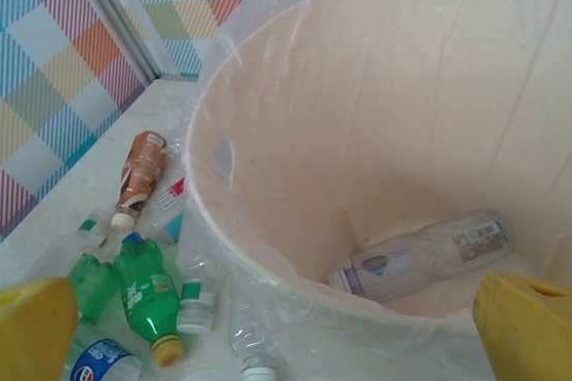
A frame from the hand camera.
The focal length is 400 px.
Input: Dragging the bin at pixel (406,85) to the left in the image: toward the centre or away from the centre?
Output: toward the centre
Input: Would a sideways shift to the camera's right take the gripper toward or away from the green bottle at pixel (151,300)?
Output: away from
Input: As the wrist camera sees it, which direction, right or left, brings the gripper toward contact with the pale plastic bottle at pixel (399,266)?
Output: right
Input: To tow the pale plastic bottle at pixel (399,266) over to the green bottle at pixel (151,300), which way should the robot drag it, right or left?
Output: left
